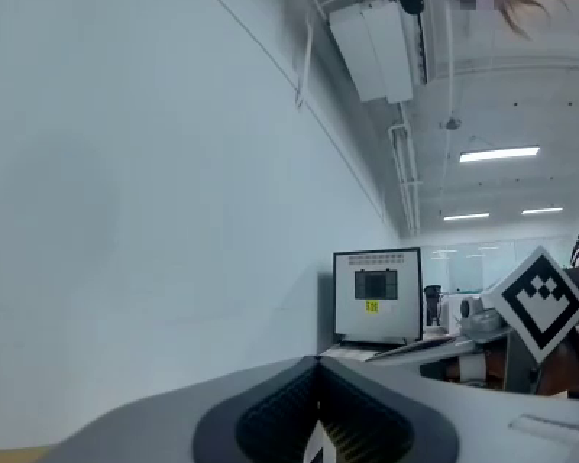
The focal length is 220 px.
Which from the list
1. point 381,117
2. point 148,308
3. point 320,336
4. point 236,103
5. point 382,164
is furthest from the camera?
point 382,164

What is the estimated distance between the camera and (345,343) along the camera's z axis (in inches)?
38.31

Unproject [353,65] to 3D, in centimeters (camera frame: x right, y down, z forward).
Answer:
(51.0, -143.8, 159.2)

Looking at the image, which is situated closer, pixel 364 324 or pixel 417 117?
pixel 364 324

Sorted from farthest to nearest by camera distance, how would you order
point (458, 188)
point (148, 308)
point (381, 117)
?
1. point (458, 188)
2. point (381, 117)
3. point (148, 308)

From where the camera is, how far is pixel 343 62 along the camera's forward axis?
189.1 centimetres

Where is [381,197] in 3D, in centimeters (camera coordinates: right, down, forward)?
(153.1, -59.4, 345.4)

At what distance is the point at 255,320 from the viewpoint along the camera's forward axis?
70.0cm

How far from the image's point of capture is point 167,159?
1.701 ft

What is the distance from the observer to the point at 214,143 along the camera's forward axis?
65.6 centimetres

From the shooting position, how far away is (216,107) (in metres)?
0.667

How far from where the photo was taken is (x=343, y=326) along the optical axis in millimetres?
944

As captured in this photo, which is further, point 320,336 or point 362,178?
point 362,178

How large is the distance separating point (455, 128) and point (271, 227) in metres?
2.574

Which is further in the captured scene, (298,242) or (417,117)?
(417,117)

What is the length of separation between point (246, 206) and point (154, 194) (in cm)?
31.5

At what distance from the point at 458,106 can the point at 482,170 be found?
1.961 meters

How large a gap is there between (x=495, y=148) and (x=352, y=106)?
3.121m

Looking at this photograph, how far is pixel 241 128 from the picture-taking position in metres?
0.762

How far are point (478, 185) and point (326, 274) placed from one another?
209.14 inches

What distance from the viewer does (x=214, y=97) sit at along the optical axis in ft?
2.172

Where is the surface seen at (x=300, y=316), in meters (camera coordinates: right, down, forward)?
(0.044, 0.379, 0.929)

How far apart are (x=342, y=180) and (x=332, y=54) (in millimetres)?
1333
